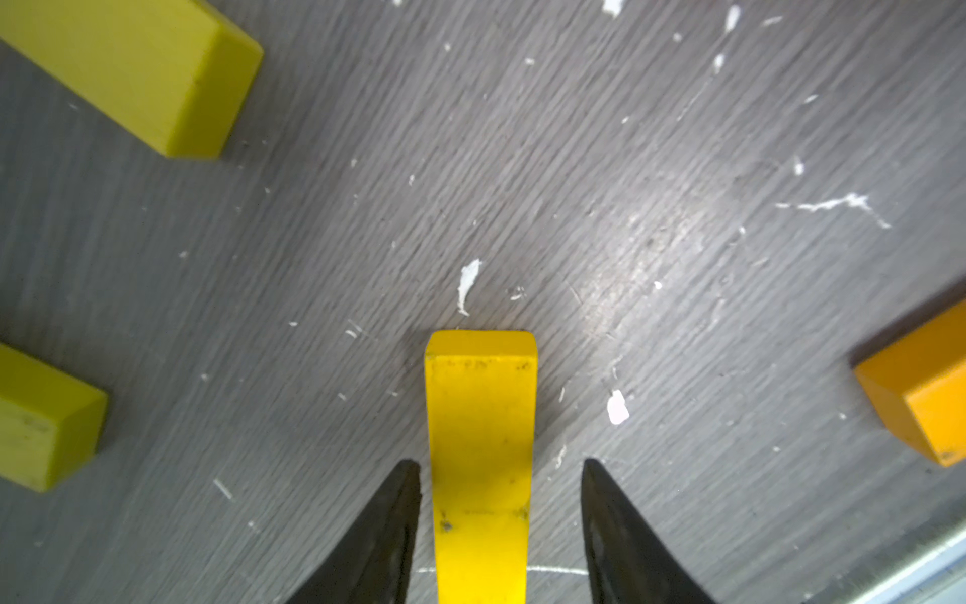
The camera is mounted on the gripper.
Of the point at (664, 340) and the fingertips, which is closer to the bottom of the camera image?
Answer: The fingertips.
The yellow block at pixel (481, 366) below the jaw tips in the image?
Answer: No.
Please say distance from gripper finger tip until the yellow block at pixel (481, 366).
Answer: 3.5 cm.
